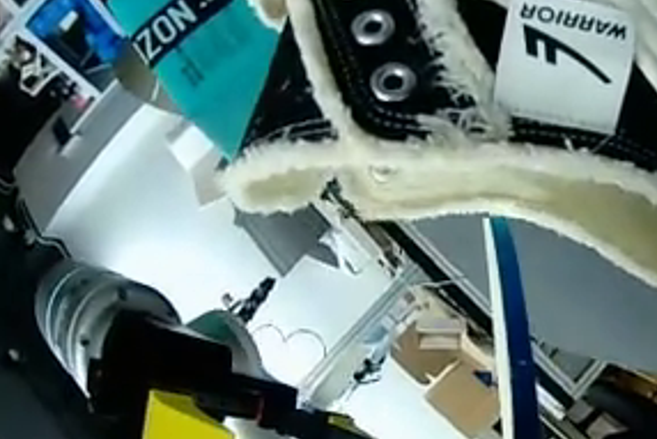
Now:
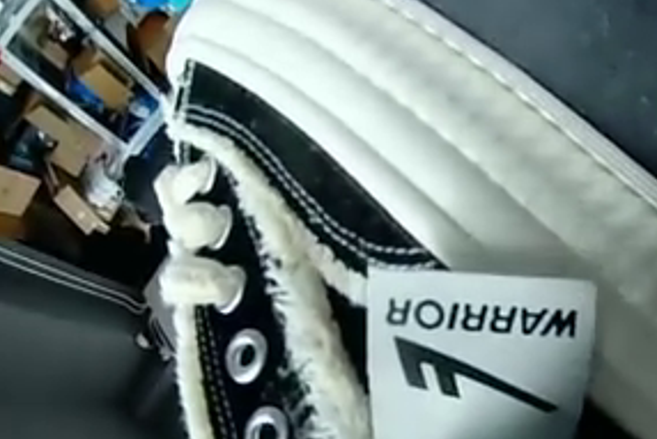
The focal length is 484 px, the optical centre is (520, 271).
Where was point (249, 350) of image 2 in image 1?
[374, 24]
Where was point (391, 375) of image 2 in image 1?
[517, 46]
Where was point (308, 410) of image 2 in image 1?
[438, 67]
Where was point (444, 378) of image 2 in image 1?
[549, 51]
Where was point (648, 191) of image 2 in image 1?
out of view
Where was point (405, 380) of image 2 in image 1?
[525, 50]
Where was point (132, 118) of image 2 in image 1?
out of view
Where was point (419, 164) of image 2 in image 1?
out of view
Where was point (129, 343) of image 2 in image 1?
out of view
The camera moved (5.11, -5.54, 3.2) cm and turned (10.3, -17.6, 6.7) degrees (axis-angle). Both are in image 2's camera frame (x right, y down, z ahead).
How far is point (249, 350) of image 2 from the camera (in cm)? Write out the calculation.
In image 1: (374, 24)
Lens distortion: too large to triangulate
Depth by eye ≈ 9.0 cm
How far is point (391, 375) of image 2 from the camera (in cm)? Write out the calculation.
In image 1: (517, 46)
Lens distortion: too large to triangulate
Depth by eye ≈ 8.0 cm
